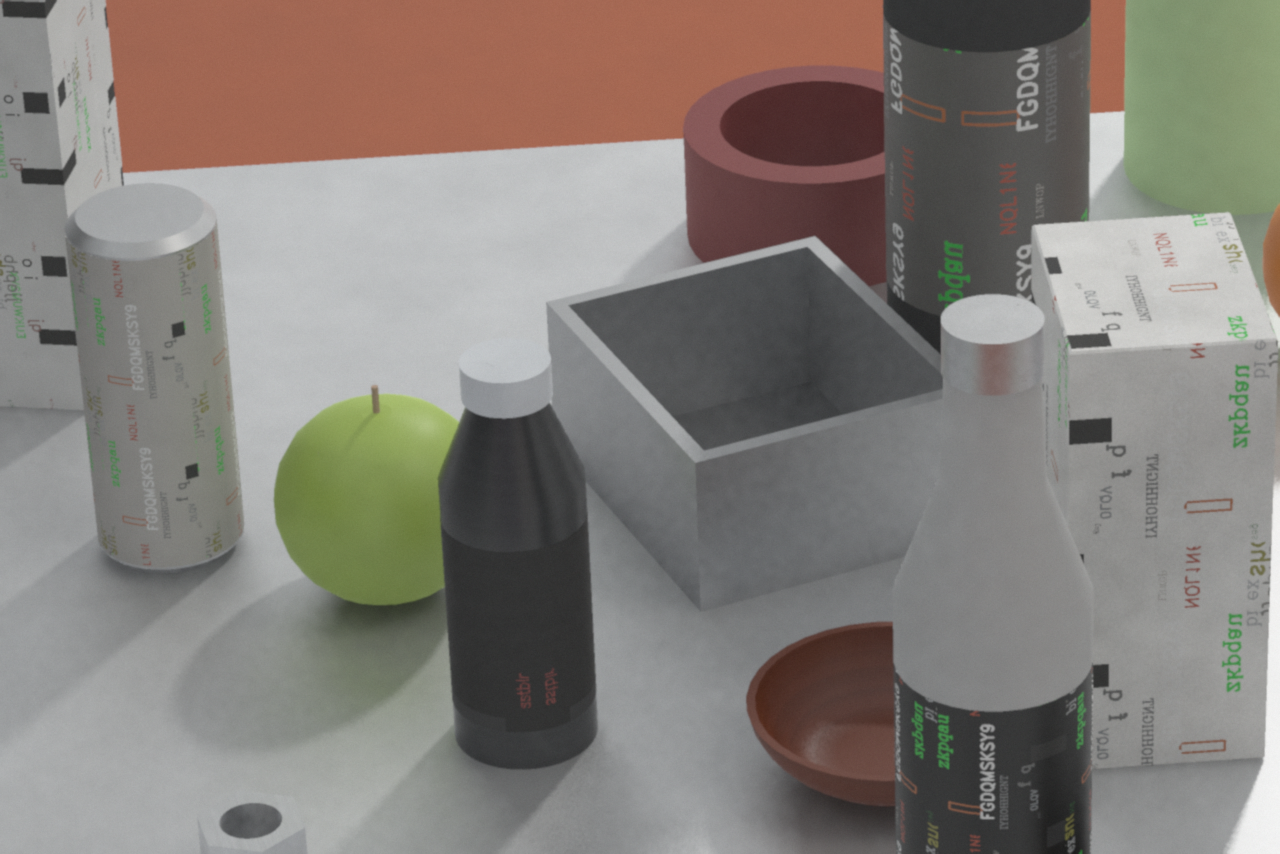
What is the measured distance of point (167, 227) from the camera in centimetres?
169.4

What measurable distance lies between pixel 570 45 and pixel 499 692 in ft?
6.53

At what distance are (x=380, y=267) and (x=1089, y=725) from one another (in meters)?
0.55

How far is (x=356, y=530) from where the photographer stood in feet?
5.53

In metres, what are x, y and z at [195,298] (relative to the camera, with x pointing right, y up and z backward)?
(-0.155, 0.045, -1.701)

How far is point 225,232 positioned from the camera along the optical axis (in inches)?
77.94

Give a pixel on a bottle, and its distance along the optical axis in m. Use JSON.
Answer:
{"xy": [516, 566], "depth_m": 1.595}

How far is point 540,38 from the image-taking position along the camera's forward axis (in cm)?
358.9

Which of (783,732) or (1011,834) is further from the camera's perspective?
(783,732)

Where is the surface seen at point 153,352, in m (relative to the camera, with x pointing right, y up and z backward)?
(-0.169, 0.026, -1.703)

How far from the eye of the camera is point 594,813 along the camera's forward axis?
1.61 metres

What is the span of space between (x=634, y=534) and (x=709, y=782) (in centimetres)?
16.1

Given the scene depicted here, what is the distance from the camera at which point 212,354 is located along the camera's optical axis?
5.634 ft

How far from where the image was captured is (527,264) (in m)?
1.95

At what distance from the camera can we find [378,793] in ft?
5.33

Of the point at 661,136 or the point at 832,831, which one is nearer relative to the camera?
the point at 832,831

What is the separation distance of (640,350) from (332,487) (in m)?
0.17

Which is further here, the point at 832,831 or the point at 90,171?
the point at 90,171
